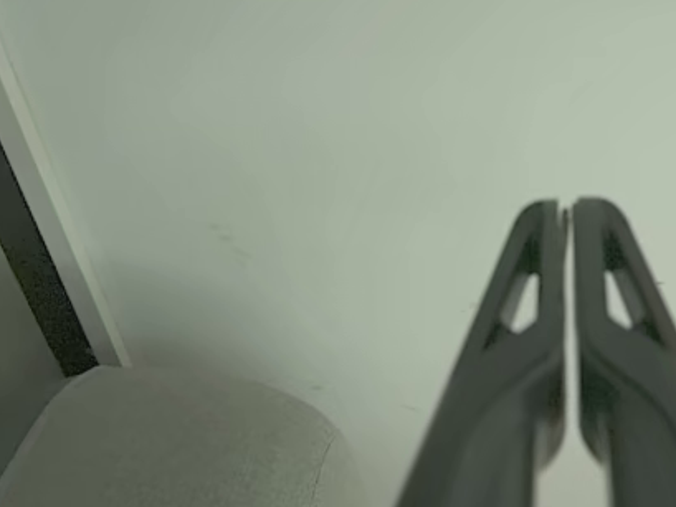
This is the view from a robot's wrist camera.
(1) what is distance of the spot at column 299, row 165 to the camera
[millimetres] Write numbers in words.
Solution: Seven hundred ten millimetres
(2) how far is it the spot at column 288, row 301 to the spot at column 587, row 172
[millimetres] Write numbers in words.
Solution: Three hundred nineteen millimetres
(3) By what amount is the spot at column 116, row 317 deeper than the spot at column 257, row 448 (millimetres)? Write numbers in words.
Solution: Two hundred six millimetres
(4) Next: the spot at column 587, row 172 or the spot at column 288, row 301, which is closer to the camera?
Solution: The spot at column 587, row 172
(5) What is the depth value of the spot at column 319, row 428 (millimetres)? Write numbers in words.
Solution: Seven hundred sixteen millimetres
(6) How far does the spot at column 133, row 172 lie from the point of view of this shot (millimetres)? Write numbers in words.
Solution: Seven hundred fifty-four millimetres
